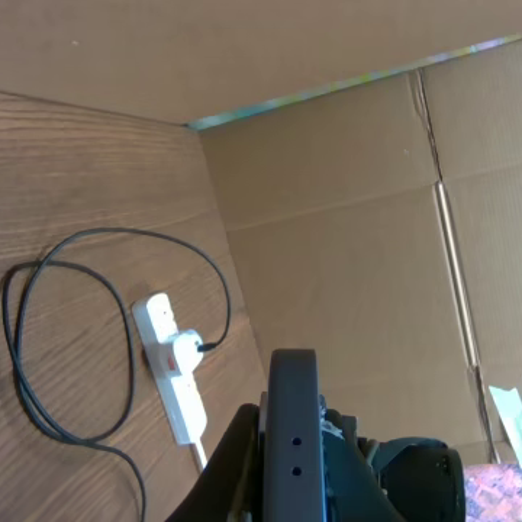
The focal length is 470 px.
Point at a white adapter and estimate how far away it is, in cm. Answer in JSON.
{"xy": [171, 345], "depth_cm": 60.1}
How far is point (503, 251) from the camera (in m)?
0.90
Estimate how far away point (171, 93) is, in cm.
64.9
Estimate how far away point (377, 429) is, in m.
1.00
